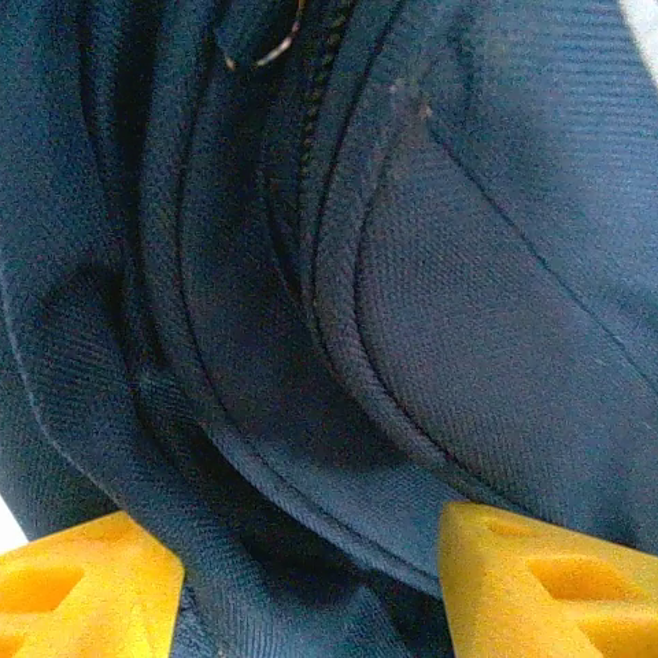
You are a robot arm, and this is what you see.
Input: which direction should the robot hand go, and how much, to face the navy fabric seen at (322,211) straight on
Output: 0.1 centimeters to the right / 5.5 centimeters up
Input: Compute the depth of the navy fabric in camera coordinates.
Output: about 7.0 centimeters
